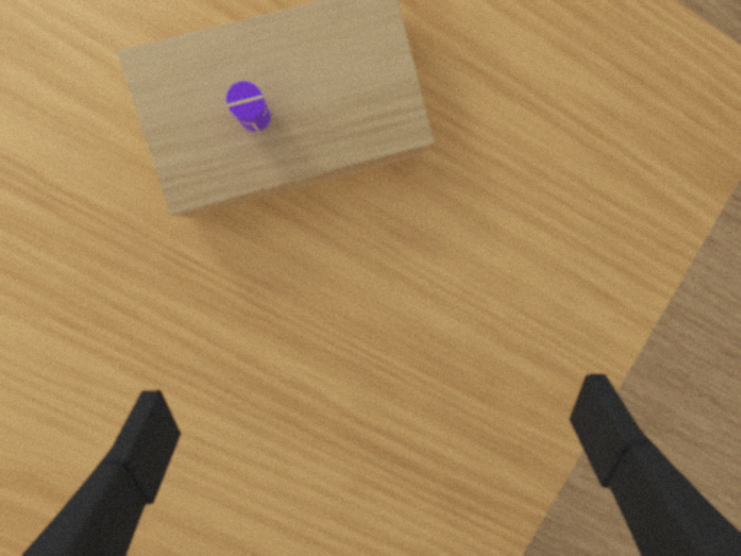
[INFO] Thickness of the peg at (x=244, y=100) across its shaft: 0.02 meters
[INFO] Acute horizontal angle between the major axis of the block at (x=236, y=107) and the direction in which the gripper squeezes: 14°
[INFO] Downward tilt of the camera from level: 83°
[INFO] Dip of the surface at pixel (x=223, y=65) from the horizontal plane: 0°
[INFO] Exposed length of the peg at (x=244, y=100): 0.03 meters
